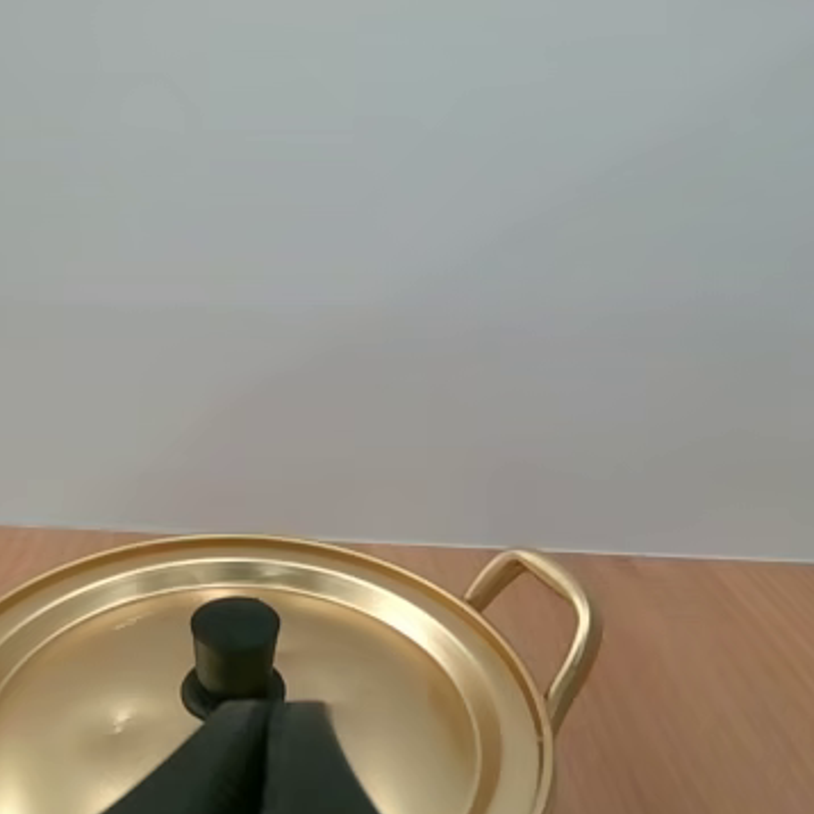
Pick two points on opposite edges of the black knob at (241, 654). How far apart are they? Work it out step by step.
True size ≈ 2.0 cm
Edge pixels: (193, 658), (273, 653)
Size in the image = sqrt((273 - 193)^2 + (658 - 653)^2) = 80 px
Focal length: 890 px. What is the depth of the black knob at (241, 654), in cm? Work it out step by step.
Distance = focal length * true size / size in the image = 890 * 2.0 / 80 = 22.2 cm
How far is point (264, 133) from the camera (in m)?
0.352
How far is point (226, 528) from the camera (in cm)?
44.7
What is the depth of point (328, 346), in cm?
40.2
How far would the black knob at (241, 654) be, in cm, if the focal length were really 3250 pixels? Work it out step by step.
Distance = focal length * true size / size in the image = 3250 * 2.0 / 80 = 81.2 cm
